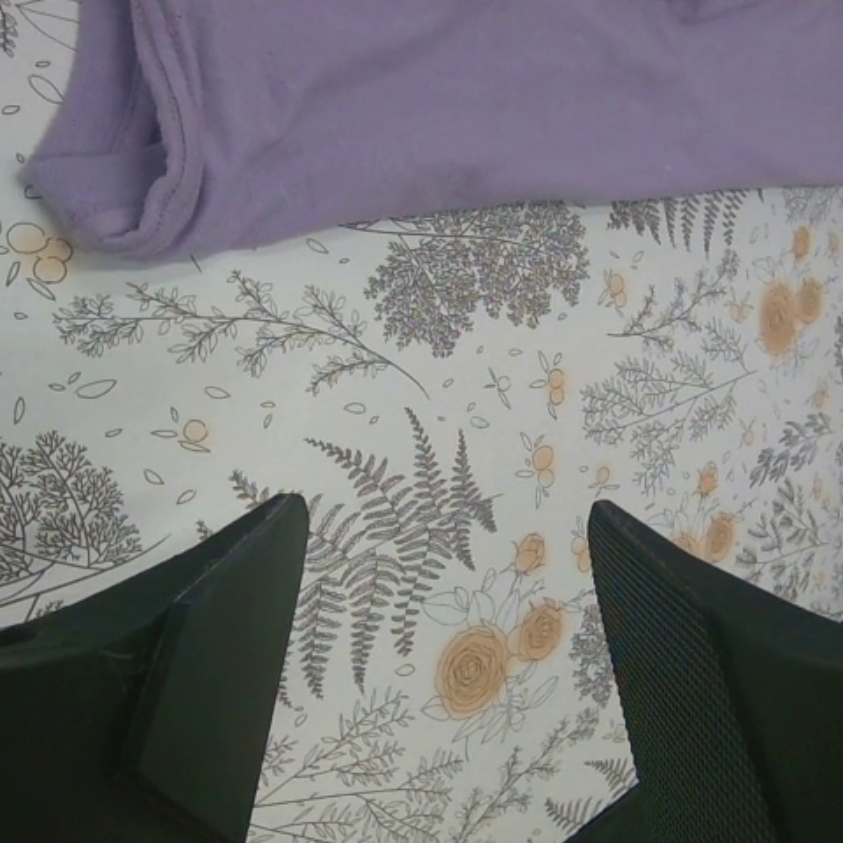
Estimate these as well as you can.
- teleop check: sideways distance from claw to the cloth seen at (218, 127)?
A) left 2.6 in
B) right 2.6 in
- A
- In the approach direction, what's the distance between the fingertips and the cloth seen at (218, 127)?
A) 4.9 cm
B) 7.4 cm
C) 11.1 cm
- C
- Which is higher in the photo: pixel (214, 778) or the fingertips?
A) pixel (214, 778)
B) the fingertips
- B
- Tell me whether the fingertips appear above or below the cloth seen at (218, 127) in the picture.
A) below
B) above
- A
